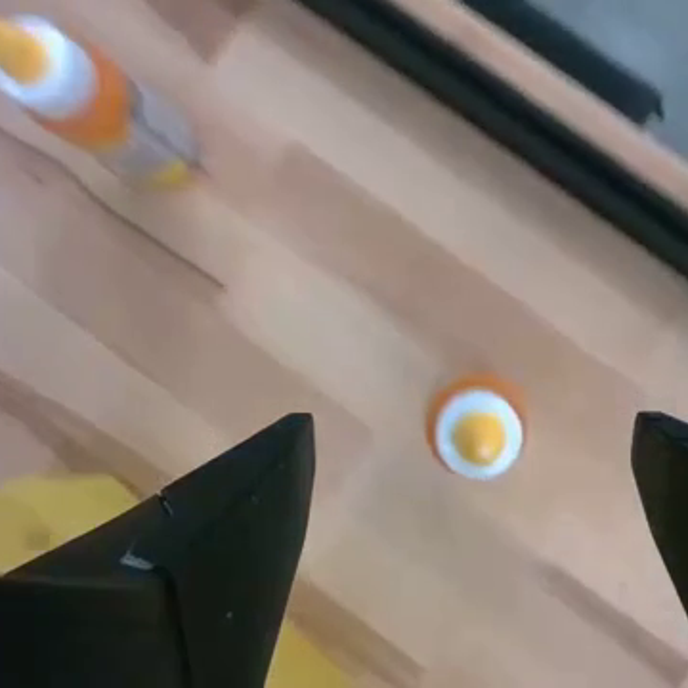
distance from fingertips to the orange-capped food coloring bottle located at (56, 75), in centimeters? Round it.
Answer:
Something like 19 cm.
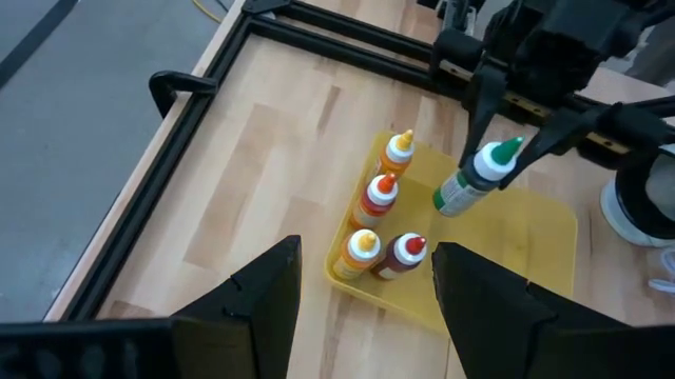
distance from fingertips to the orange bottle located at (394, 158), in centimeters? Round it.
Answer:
Something like 26 cm.
